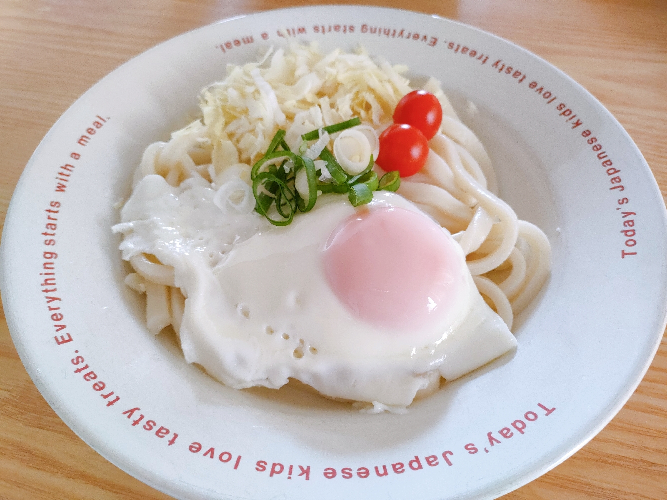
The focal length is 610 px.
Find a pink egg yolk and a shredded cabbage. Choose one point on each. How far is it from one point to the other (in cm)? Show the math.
Pink egg yolk: pixel (393, 267), depth ~ 18.9 cm
Shredded cabbage: pixel (296, 98), depth ~ 23.8 cm
Offset in the image plane ~ 7.3 cm
Depth offset = 23.8 - 18.9 = 4.9 cm
Total distance = sqrt(offset in the image plane**2 + depth offset**2) = sqrt(7.3**2 + 4.9**2) = 8.8 cm
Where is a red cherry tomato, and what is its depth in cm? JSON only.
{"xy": [402, 149], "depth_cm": 22.4}
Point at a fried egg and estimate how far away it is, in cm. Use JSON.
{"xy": [316, 292], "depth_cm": 19.0}
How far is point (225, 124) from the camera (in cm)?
23.8
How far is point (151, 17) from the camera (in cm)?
30.7
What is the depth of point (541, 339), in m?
0.191
